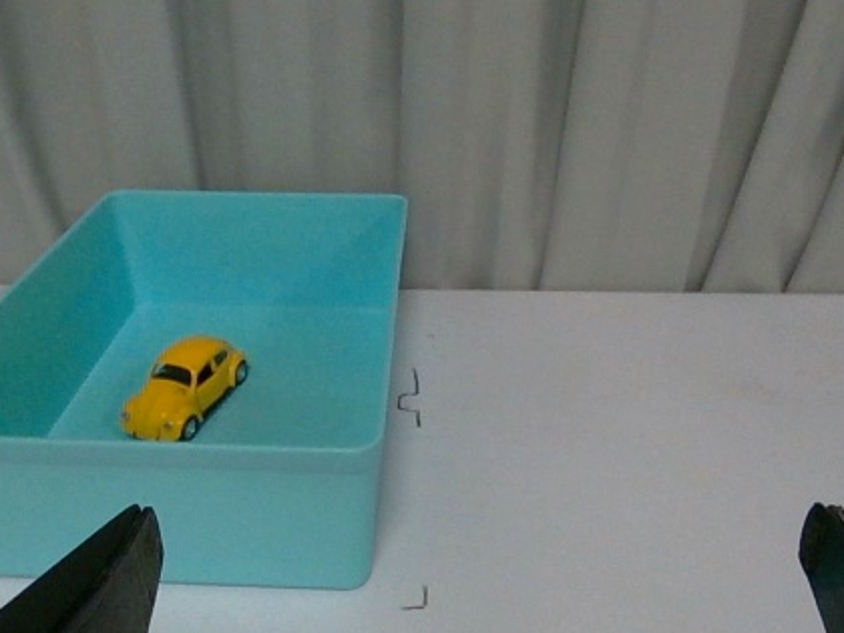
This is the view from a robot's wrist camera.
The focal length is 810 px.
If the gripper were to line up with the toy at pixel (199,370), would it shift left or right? left
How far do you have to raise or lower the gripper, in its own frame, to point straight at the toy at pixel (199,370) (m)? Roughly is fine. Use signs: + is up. -0.20
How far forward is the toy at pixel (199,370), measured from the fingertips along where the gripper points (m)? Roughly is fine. 0.36
